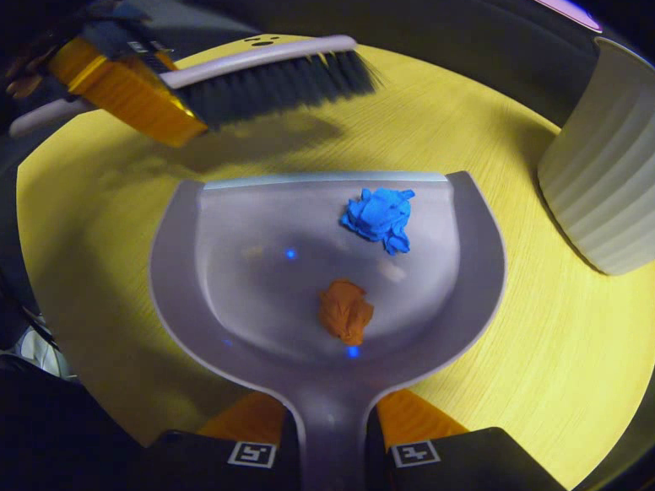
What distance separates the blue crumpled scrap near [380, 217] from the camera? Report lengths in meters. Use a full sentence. Along the camera's viewing axis, the blue crumpled scrap near [380, 217] is 0.160 metres out.
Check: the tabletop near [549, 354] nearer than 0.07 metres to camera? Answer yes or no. no
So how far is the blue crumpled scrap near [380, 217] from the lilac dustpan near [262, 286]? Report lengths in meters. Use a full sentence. distance from the blue crumpled scrap near [380, 217] to the lilac dustpan near [262, 286] is roughly 0.085 metres
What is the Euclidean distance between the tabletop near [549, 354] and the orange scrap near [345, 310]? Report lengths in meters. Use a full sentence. The orange scrap near [345, 310] lies at a distance from the tabletop near [549, 354] of about 0.155 metres.
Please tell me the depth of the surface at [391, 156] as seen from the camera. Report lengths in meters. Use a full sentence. The surface at [391, 156] appears at a camera distance of 0.223 metres.
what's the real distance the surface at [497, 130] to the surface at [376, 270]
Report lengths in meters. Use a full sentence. Measured point to point, the surface at [497, 130] and the surface at [376, 270] are 0.289 metres apart.
